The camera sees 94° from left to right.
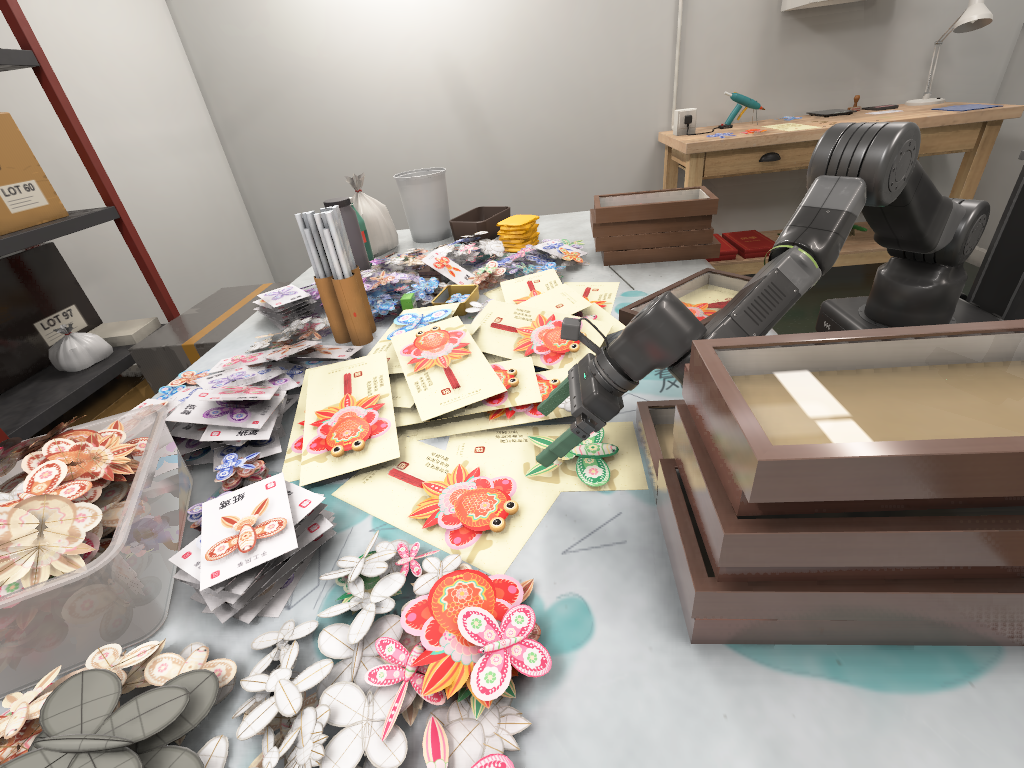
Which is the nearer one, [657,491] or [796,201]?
[657,491]

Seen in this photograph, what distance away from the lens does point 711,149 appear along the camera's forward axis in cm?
230.2

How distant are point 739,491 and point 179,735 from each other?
535 millimetres

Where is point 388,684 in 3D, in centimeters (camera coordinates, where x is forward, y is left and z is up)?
(44.6, 11.6, -28.2)

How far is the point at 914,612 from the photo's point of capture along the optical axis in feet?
1.379

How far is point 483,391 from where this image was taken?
2.723 feet

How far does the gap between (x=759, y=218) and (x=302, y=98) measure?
290.5 centimetres

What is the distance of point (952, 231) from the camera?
83.4 cm

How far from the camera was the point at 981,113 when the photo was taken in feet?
7.148

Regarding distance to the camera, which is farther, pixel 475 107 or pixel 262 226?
pixel 262 226

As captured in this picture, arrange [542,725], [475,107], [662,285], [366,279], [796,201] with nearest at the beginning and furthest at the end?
[542,725] → [662,285] → [366,279] → [475,107] → [796,201]

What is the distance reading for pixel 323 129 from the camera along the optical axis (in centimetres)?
288.2

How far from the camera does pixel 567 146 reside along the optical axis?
2878 millimetres

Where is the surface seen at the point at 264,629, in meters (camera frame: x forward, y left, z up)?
(0.536, 0.279, -0.277)

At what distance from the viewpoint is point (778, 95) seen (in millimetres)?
2695

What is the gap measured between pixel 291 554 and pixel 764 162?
106.33 inches

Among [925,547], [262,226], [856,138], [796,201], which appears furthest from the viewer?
[262,226]

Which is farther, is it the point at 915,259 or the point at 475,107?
the point at 475,107

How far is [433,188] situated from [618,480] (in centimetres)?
146.0

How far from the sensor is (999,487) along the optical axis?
0.325 m

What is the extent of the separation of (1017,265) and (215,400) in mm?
1484

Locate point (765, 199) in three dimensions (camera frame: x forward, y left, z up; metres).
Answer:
(2.993, -1.597, 1.162)

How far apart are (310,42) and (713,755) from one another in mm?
3416
